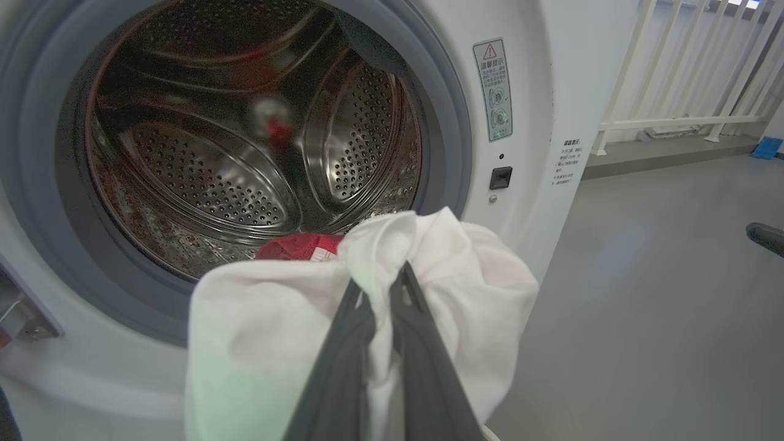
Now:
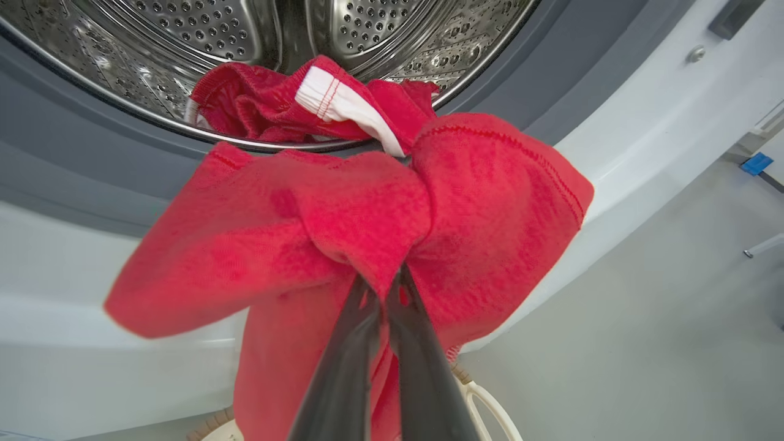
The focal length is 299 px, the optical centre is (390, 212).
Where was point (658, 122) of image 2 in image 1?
[500, 228]
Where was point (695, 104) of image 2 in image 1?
[514, 214]
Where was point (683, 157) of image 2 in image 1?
[526, 241]
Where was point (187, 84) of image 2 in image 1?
[246, 249]
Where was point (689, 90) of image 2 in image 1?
[506, 210]
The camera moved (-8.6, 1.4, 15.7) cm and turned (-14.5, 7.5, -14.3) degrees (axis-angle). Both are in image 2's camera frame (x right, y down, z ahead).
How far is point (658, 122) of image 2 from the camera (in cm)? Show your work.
Match in image 1: (500, 228)
Lens distortion: too large to triangulate
Estimated depth ≈ 17.7 cm
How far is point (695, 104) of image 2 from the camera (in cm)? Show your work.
Match in image 1: (514, 214)
Lens distortion: too large to triangulate
Estimated depth ≈ 16.7 cm
